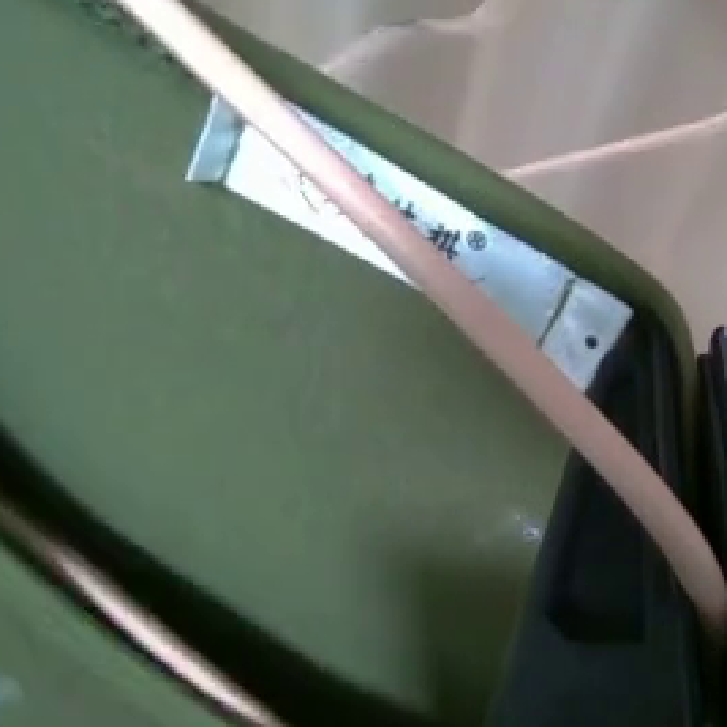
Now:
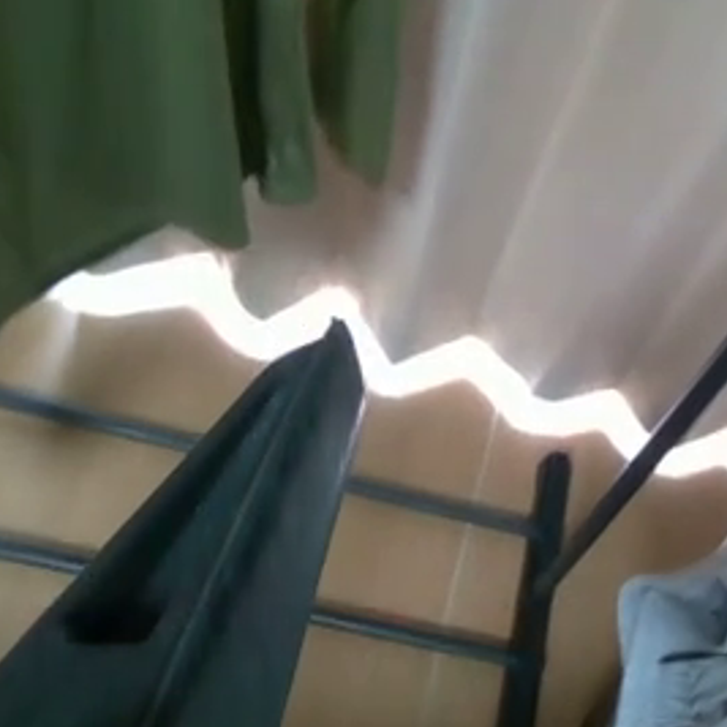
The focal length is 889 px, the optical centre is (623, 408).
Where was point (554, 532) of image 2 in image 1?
hidden
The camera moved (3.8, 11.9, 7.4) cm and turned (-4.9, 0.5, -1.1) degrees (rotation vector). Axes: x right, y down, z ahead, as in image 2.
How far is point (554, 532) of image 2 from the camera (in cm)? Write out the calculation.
In image 1: hidden, so can't triangulate
Depth ≈ 106.5 cm
